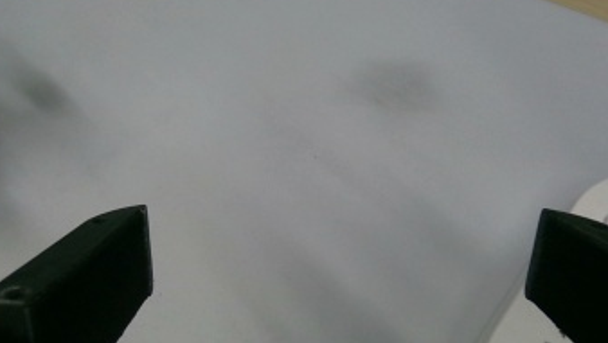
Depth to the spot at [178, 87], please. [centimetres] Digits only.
31.1

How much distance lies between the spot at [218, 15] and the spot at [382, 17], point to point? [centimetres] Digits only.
14.6

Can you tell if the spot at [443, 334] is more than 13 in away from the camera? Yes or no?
No

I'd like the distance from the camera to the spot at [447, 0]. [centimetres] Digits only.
33.9

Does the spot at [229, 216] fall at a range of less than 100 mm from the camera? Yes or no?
No

